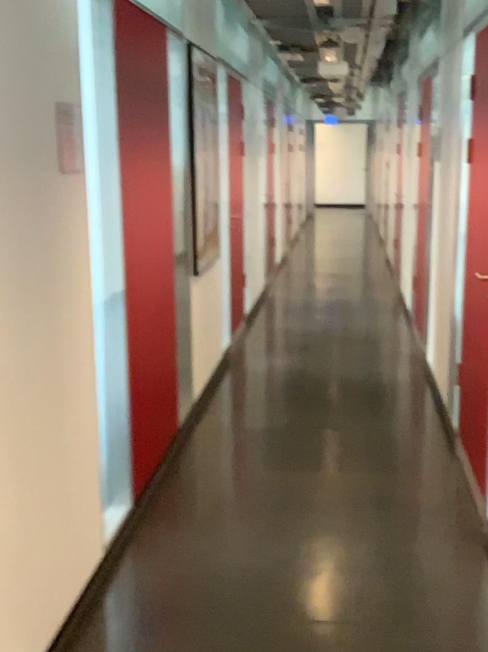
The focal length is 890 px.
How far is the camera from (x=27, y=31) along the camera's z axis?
2531 millimetres

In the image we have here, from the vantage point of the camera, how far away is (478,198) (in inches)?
143

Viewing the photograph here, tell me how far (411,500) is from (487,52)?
197 centimetres

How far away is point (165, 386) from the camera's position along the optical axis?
4.45 meters

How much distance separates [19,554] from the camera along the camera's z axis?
2541 mm

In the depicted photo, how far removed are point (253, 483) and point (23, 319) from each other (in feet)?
6.55

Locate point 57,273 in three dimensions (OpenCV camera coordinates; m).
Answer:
(-0.58, -0.16, 2.83)

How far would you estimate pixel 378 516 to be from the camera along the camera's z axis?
12.7 feet

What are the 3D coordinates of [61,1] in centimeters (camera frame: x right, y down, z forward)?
(-56, -100, 282)

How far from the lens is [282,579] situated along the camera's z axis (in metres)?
3.31

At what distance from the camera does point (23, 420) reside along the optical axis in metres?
2.57

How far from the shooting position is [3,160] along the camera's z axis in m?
2.36

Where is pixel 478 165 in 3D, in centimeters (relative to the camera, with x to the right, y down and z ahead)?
(96, -65, 360)

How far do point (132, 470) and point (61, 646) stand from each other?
111 centimetres

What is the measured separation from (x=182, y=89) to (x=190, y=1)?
49cm

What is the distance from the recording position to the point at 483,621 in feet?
9.78

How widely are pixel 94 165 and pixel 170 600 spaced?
1619 millimetres
